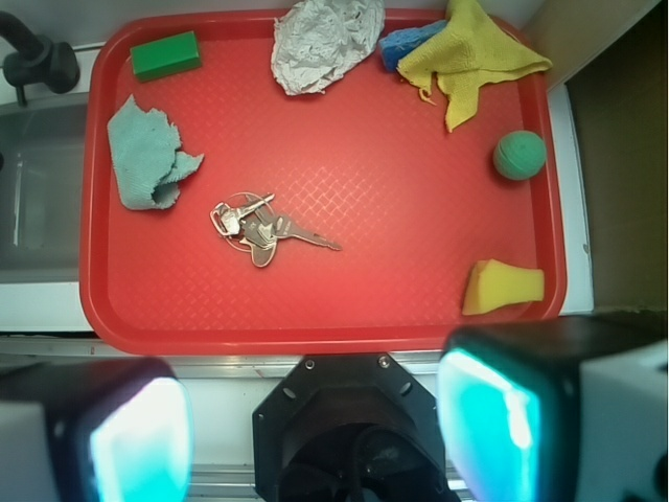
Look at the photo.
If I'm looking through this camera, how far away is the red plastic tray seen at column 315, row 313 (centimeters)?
29.8 centimeters

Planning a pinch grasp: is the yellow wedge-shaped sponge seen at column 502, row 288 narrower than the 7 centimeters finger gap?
yes

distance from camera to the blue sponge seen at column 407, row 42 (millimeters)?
284 millimeters

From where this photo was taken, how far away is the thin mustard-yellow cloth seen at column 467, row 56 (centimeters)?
27.4 centimeters

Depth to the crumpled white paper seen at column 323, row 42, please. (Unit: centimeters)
27.9 centimeters

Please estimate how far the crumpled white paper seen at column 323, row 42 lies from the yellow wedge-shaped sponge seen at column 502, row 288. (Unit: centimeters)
25.3 centimeters

